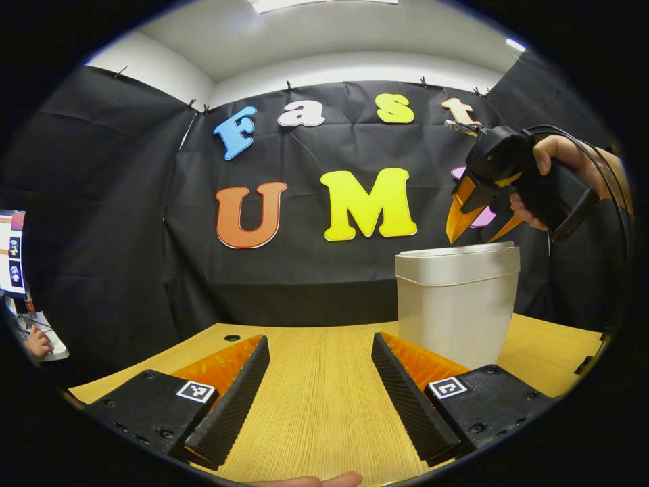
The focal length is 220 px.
In this image, the depth of the surface at [459, 341] is roughly 0.237 m.
The depth gap between the surface at [149, 299] and the farther surface at [252, 113] is 0.238 m.
The surface at [205, 151] lies at a distance from the surface at [146, 276] of about 0.650 m.
Measured from the camera, the farther of the surface at [272, 347] and the surface at [358, 123] is the surface at [358, 123].
The nearer to the camera, of the surface at [146, 276] and the surface at [205, 151], is the surface at [146, 276].
